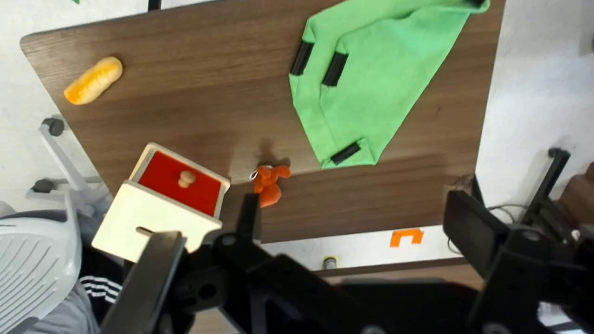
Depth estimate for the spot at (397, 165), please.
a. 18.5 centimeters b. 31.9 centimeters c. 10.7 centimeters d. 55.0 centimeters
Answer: d.
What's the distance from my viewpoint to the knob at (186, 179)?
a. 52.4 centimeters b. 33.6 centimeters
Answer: a.
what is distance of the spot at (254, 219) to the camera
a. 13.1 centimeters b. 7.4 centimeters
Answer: a.
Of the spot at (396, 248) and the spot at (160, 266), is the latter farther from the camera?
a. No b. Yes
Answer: a.
